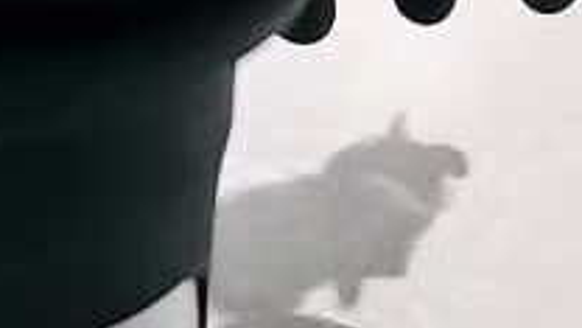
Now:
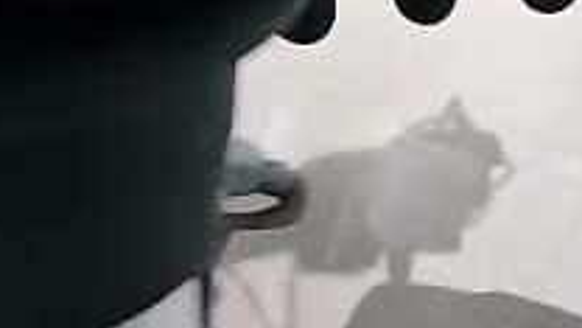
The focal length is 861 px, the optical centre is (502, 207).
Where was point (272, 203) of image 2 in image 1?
hidden
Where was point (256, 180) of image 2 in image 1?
hidden
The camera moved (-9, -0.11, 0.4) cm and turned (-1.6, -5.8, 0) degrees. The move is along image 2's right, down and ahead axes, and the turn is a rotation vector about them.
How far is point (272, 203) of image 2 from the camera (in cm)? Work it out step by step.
Same point in image 1: hidden, so can't triangulate
Estimated depth ≈ 74.6 cm
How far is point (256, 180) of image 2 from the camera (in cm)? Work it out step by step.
Same point in image 1: hidden, so can't triangulate
Estimated depth ≈ 72.0 cm
